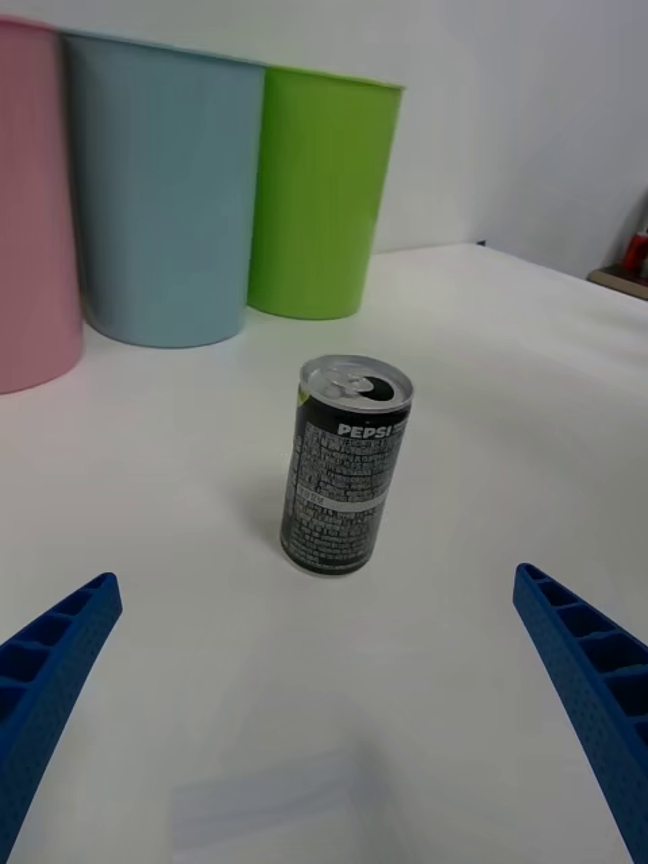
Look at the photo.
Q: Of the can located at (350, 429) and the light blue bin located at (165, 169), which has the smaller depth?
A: the can
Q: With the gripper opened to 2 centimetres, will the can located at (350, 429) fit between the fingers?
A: No
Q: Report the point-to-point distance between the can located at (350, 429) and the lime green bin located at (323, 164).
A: ~35.8 centimetres
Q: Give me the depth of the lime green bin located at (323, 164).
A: It's roughly 48.5 centimetres from the lens.
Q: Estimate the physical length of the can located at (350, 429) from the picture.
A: That's around 11.3 centimetres.
